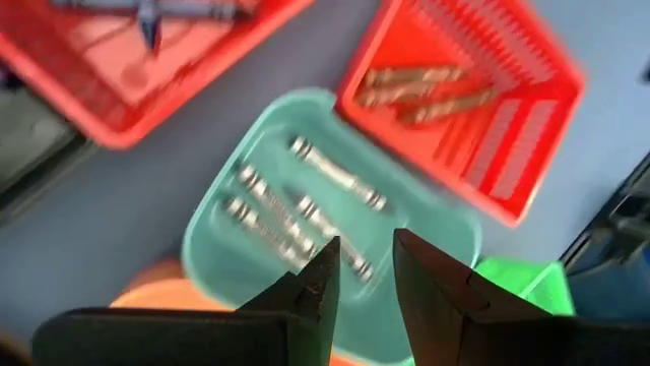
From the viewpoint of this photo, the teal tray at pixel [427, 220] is 22.6 cm away.
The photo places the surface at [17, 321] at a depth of 16.4 cm.
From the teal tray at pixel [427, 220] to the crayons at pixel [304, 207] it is 8.6 cm.
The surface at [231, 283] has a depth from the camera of 16.5 cm.
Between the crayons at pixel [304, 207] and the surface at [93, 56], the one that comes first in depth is the surface at [93, 56].
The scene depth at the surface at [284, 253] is 20.6 cm.
